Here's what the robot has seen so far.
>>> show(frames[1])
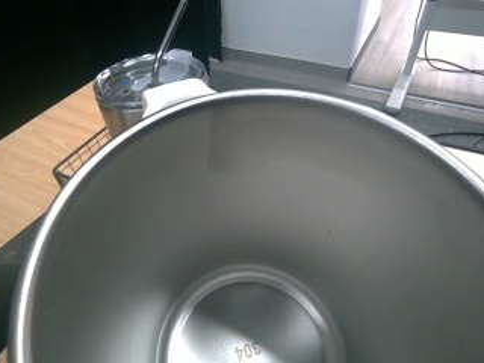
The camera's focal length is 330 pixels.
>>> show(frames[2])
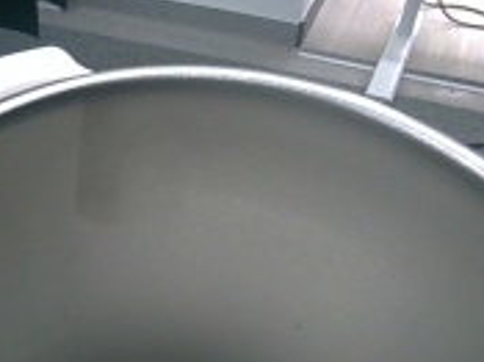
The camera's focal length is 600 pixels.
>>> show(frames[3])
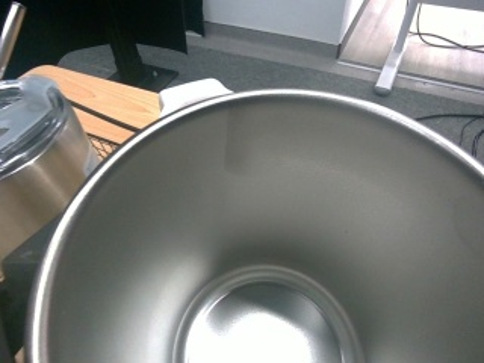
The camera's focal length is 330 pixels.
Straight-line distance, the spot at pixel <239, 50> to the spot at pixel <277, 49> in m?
0.20 m
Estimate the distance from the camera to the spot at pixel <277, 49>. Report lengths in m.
1.75 m
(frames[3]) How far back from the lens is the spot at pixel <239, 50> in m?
1.76 m
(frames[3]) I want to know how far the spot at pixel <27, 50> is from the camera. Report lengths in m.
1.21 m
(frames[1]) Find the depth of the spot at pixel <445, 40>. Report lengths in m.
2.09 m
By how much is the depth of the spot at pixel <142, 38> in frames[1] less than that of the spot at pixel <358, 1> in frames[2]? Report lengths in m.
0.66 m
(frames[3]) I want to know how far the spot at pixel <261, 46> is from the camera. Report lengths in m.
1.78 m
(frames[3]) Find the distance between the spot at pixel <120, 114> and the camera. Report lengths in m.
0.43 m
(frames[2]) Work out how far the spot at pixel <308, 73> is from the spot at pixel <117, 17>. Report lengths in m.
0.64 m
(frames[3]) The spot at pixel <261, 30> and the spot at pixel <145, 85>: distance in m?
0.71 m
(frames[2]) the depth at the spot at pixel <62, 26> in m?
1.88 m
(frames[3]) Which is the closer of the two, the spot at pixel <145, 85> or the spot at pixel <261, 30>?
the spot at pixel <145, 85>
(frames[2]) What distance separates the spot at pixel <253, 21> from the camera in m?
1.88 m
